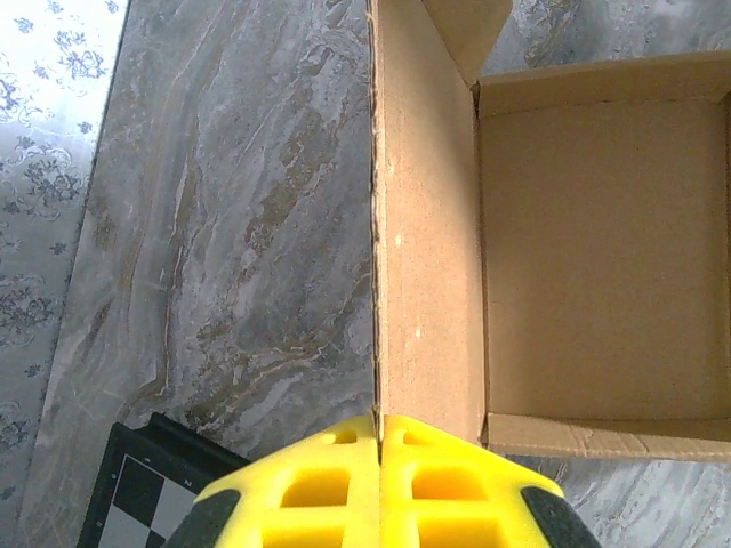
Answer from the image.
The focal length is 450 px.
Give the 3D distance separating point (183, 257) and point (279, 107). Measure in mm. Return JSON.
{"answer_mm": 150}

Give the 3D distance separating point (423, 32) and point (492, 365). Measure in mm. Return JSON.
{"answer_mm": 196}

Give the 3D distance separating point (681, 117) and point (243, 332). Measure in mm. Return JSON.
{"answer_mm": 330}

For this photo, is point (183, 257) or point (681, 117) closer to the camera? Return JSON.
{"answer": "point (681, 117)"}

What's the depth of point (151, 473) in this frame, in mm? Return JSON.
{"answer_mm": 329}

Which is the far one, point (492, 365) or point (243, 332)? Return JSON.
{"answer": "point (243, 332)"}

